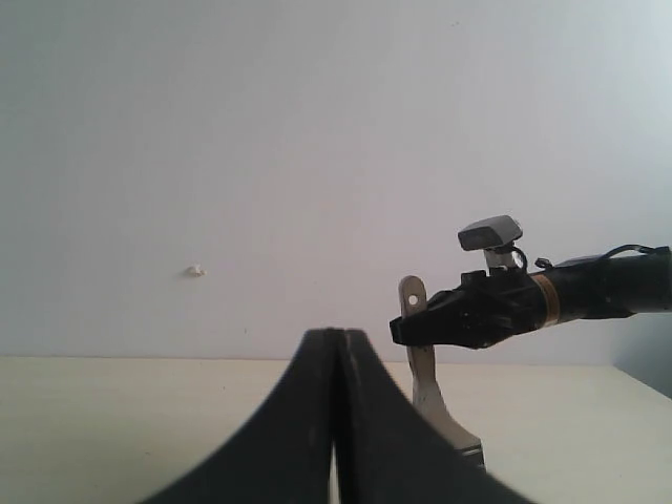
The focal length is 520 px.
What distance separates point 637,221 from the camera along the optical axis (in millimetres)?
786

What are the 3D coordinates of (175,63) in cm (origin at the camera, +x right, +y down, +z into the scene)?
(-18.0, -18.8, 59.2)

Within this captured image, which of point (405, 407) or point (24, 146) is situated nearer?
point (405, 407)

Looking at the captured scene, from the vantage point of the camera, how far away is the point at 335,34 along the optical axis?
0.619m

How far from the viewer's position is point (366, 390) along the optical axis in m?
0.088

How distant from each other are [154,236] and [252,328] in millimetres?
179

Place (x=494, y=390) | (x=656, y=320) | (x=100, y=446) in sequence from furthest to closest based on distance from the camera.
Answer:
(x=656, y=320) > (x=494, y=390) > (x=100, y=446)

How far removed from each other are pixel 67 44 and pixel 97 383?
384 mm

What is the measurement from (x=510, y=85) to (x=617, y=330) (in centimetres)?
44.3

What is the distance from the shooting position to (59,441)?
0.503 meters

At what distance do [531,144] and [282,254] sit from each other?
37.2cm

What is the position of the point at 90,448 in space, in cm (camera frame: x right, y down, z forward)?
(-23.3, 21.1, 50.1)

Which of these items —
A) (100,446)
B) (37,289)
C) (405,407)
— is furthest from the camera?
(37,289)

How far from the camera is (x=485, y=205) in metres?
0.726

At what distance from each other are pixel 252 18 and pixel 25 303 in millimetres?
437

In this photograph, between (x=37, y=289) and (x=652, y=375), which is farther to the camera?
(x=652, y=375)

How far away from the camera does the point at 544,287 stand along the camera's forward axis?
39.1cm

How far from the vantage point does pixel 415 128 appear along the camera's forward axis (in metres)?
0.673

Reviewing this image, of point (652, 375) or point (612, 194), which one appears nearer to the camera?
point (612, 194)

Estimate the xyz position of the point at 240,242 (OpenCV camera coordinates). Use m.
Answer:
(-0.121, 0.017, 0.669)

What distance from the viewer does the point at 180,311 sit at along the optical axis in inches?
26.74

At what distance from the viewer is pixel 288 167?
653 mm

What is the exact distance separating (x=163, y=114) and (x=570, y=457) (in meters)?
0.602
